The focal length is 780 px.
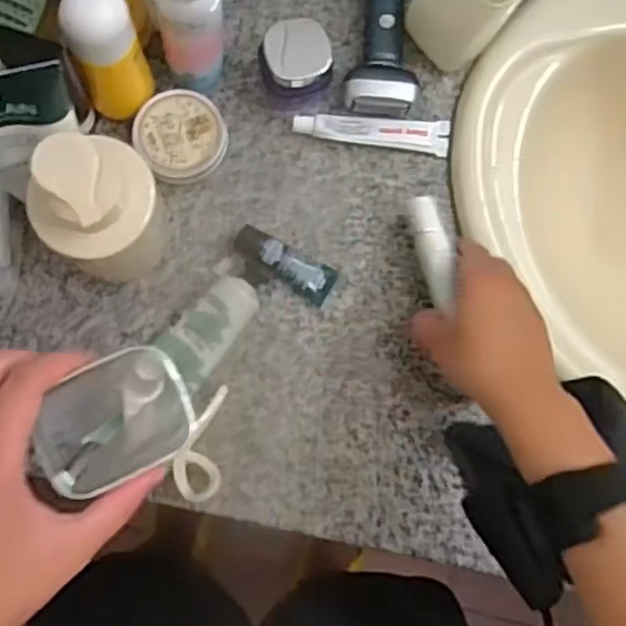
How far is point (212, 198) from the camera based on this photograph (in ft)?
1.965

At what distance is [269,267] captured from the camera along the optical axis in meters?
0.579

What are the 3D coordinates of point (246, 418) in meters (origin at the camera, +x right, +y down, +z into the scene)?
(-0.049, 0.076, 0.585)

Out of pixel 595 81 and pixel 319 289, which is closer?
pixel 319 289

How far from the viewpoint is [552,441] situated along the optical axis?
45.6 cm

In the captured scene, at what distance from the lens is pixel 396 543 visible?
0.585m

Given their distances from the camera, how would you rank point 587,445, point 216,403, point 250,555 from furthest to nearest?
1. point 250,555
2. point 216,403
3. point 587,445

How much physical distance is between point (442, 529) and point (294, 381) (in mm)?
149

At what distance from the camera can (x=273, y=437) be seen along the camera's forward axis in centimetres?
58.4

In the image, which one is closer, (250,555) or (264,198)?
(264,198)

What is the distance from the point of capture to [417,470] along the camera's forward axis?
1.948 feet

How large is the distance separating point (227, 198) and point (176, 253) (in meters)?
0.058

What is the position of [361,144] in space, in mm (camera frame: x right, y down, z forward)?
(39, -134, 614)

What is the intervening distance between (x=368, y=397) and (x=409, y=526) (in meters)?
0.095

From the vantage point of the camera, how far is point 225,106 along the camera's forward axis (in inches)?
23.88

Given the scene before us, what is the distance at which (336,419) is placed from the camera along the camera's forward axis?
591 millimetres

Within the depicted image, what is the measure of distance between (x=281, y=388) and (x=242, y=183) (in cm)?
16.0

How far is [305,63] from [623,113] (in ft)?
1.111

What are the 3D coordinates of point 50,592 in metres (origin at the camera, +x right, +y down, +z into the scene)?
(-0.117, 0.123, 0.360)

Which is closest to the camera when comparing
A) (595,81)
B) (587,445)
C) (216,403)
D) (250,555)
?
(587,445)

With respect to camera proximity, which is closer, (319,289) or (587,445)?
(587,445)

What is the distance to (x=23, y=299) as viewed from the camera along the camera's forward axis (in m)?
0.577

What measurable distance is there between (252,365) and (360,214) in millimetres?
142
